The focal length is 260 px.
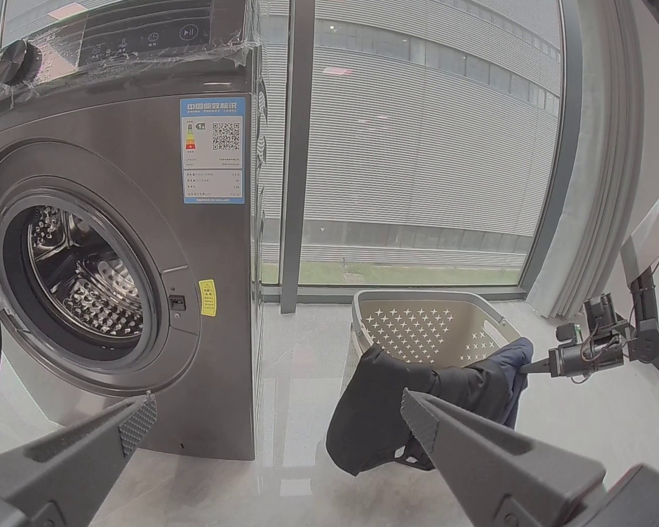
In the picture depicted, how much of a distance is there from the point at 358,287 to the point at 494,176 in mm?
888

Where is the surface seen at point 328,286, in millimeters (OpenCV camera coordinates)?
(-5, 108, 1248)

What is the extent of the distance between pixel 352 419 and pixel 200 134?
1.656 feet

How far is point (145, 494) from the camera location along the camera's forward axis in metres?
0.366

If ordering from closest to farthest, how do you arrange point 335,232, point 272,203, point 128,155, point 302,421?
point 128,155
point 302,421
point 272,203
point 335,232

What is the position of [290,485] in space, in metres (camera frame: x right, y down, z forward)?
(-0.066, 0.504, 0.486)

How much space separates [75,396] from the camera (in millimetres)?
350

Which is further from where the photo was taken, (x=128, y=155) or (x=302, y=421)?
(x=302, y=421)

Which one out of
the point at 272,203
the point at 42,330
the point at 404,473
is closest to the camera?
the point at 42,330

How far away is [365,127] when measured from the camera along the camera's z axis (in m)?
0.998

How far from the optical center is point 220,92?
212 millimetres

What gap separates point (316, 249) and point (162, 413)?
89.5cm

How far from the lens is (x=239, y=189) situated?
0.257 meters

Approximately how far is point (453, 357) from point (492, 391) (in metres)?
0.303

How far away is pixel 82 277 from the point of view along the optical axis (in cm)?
51.9

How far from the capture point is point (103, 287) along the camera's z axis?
21.28 inches

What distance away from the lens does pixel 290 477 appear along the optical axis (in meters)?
0.503

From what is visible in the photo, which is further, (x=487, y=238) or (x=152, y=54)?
(x=487, y=238)

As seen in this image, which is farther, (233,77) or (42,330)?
(42,330)

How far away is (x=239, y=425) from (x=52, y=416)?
0.551 meters

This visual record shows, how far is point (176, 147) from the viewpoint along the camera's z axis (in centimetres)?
22.5

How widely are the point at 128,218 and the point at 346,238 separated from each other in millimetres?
983

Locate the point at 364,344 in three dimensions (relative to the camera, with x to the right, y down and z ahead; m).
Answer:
(0.069, 0.154, 0.495)
